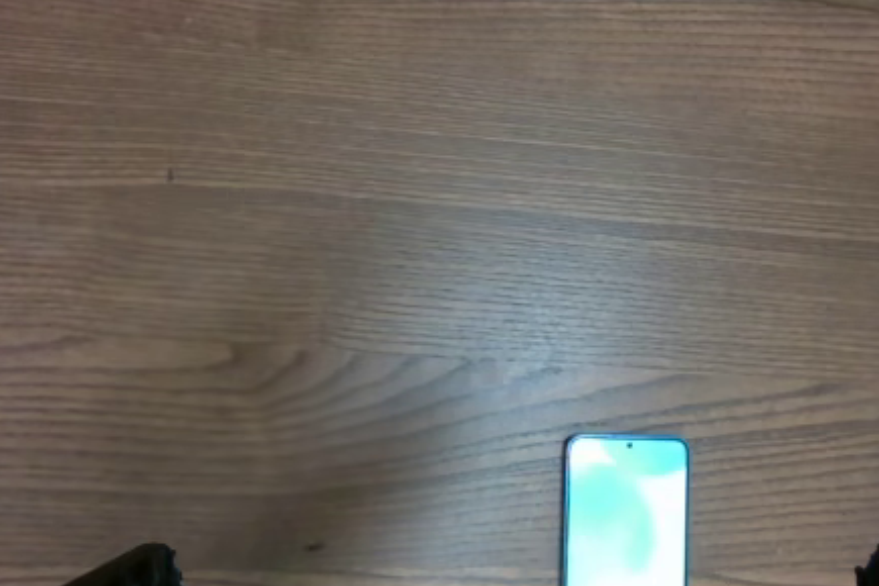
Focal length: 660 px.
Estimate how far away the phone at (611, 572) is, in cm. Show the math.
Real size ≈ 7.4 cm
Edges: (562, 571), (685, 575)
Size in the image = √((685 − 562)² + (575 − 571)²) = 123 px
Depth = focal length × real size ÷ size in the image = 660 × 7.4 ÷ 123 = 39.7 cm
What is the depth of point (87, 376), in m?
0.347
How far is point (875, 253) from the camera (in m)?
0.430
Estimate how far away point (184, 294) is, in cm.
35.8
